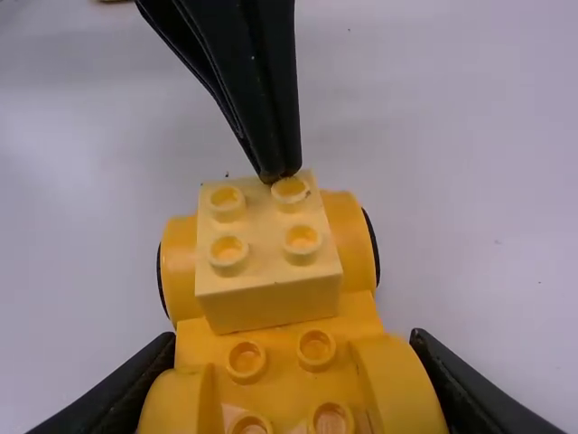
If the robot exchanged the positions of the yellow car assembly located at column 361, row 312 and the pale yellow two-by-two block located at column 262, row 303, would the pale yellow two-by-two block located at column 262, row 303 appear on the left or right of the yellow car assembly located at column 361, row 312?
=> Right
Listing the pale yellow two-by-two block located at column 262, row 303 and the yellow car assembly located at column 361, row 312 by position from left to right, someone accidentally reversed the order. Which ended up last, the pale yellow two-by-two block located at column 262, row 303 or the yellow car assembly located at column 361, row 312?
=> The pale yellow two-by-two block
